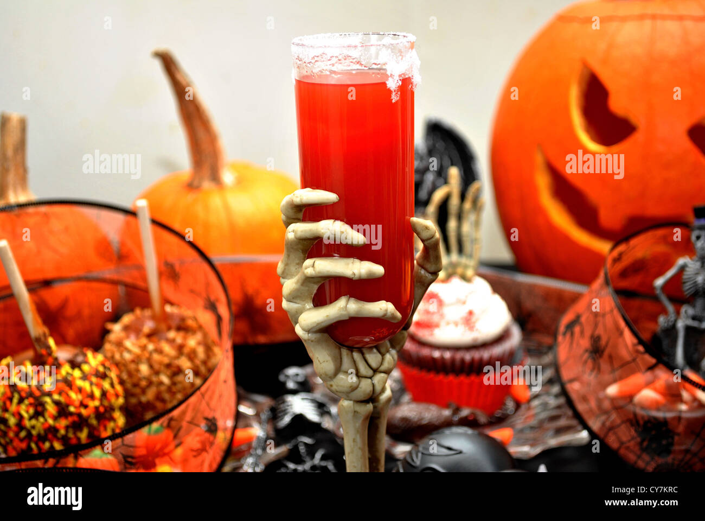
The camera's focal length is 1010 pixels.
0.027 m: is the cupcake at [460, 319] wider than that? True or false?
true

Compared to 0.08 m, is the tall champagne flute wider? True or false?
false

Which is physically bigger? the orange pumpkin at [228, 218] or the cupcake at [460, 319]
the orange pumpkin

How much is the width of the wooden candy apple stick at [150, 257] in metres?
0.007 m

